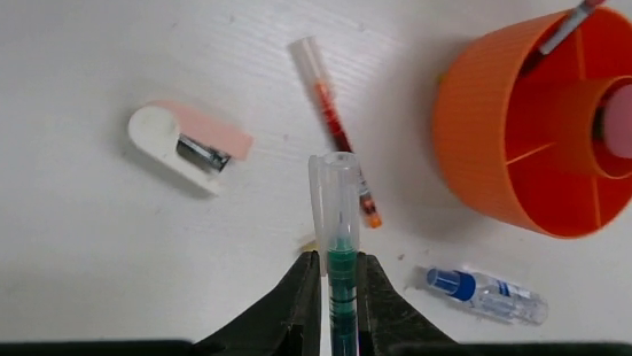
| the white-pink stapler grip opening | 0.036 m |
| length of the white-pink stapler | 0.054 m |
| the orange organizer camera distance | 0.276 m |
| the white-pink stapler z distance from camera | 0.254 m |
